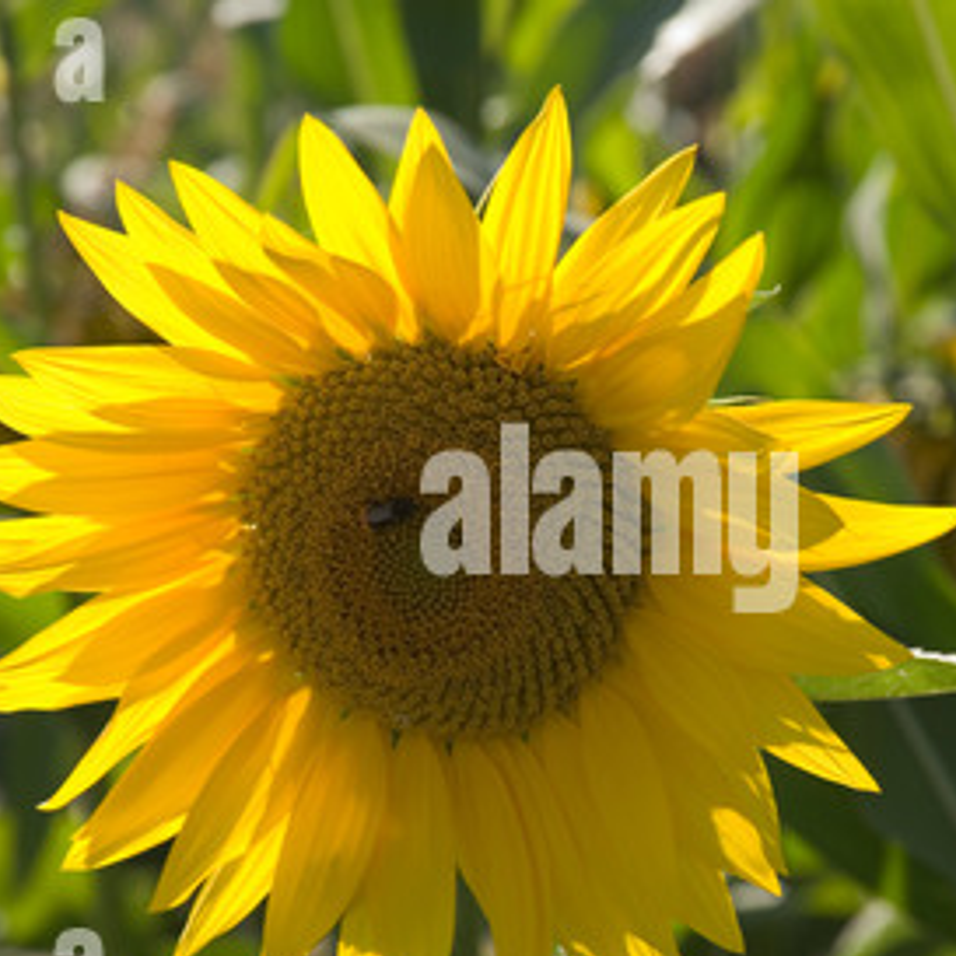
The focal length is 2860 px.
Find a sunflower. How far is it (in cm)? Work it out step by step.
Pixel: (341, 604)
Edge pixels: (75, 218), (740, 947)
Apparent size = sqrt((740 - 75)^2 + (947 - 218)^2) = 987 px
Real size ≈ 23.7 cm
Distance = focal length * real size / apparent size = 2860 * 23.7 / 987 = 68.7 cm
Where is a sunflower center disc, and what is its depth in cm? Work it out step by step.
Pixel: (376, 551)
Edge pixels: (330, 372), (520, 730)
Apparent size = sqrt((520 - 330)^2 + (730 - 372)^2) = 405 px
Real size ≈ 9.9 cm
Distance = focal length * real size / apparent size = 2860 * 9.9 / 405 = 69.9 cm
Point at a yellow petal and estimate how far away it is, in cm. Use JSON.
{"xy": [414, 877], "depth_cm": 70.4}
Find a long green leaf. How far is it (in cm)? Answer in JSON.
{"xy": [929, 677], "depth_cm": 66.1}
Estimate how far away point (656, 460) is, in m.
0.664
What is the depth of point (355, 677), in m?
0.714
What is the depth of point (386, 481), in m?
0.686
